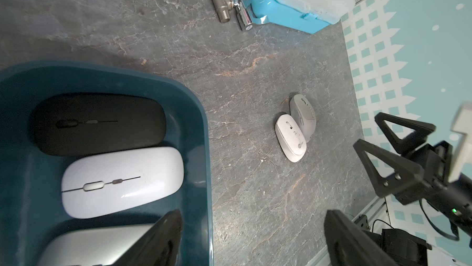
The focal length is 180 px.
Q1. Tell me the horizontal and vertical moves to align the end effector with the black mouse at (96, 123). Give it in m. No need to be exact.
A1. 0.16 meters left, 0.01 meters up.

Q2. The silver mouse at (85, 256) is on the left or the right of the end effector?
A2. Left.

Q3. Report fingertip-to-flat white mouse at (121, 181) range. Give it in m. No need to be exact.
A3. 0.16 meters.

Q4. From the tips of the fingers, how far forward along the approach axis is the black mouse at (96, 123) (m)? No need to be exact.
A4. 0.10 meters.

